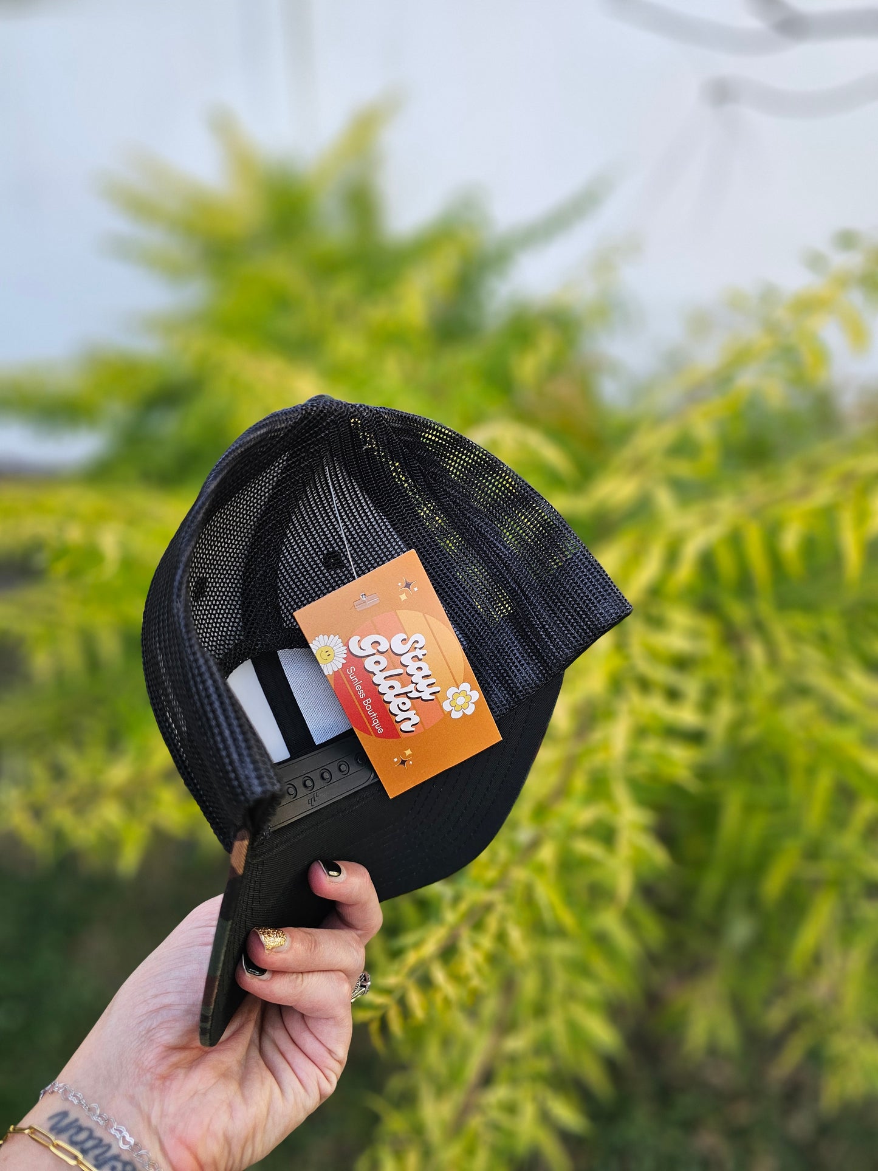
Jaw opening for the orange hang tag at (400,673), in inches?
Something like 2.1 inches.
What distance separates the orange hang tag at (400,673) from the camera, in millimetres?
I'd estimate 407 millimetres.
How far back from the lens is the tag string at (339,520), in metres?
It's 0.420 metres away.
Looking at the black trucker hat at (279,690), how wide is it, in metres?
It measures about 0.170 metres.
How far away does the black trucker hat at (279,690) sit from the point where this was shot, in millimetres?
About 414 millimetres.
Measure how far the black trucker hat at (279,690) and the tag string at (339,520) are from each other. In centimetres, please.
The distance is about 7.4 centimetres.
